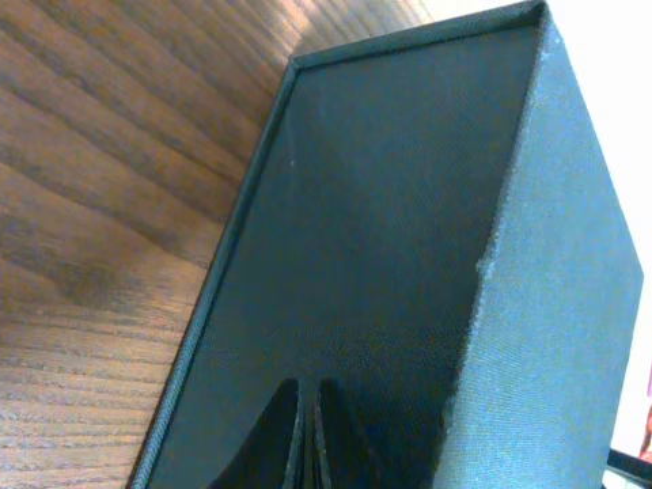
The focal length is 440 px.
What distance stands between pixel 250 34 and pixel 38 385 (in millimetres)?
115

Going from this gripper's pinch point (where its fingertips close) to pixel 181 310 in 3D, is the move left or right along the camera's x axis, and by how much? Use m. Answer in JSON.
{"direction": "left", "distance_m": 0.039}

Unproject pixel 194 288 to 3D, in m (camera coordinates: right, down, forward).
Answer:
(-0.041, 0.014, 0.135)

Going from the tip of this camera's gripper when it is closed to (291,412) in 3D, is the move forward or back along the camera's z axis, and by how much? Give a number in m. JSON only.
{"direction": "back", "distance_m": 0.019}

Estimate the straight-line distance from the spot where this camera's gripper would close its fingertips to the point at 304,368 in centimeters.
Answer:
1.1

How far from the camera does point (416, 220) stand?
0.10 meters

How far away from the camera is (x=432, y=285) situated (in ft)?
0.31

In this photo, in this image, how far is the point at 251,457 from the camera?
6.1cm

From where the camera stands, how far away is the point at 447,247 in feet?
0.32

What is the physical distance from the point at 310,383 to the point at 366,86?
0.277 ft

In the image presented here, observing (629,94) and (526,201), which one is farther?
(629,94)

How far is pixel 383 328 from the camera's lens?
3.83 inches

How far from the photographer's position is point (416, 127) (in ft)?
0.37

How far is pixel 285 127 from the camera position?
0.471 ft

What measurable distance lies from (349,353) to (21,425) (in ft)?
0.27

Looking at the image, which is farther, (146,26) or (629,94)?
(629,94)

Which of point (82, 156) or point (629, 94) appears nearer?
point (82, 156)

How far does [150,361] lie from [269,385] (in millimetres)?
41

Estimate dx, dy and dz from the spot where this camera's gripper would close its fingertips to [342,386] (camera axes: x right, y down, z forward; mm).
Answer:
(9, -2, 3)

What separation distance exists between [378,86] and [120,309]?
0.10 metres

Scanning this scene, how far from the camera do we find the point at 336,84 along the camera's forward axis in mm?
137

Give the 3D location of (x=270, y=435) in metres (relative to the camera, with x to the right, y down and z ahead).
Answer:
(-0.008, 0.029, 0.067)

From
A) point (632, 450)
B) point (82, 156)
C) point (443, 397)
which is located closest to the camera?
point (443, 397)

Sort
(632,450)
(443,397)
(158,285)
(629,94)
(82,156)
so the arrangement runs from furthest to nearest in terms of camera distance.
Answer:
(632,450) > (629,94) > (158,285) > (82,156) > (443,397)

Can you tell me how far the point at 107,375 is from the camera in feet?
0.39

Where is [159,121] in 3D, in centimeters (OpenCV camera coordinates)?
(-4.5, -3.3, 11.8)

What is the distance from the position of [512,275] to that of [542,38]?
0.05 m
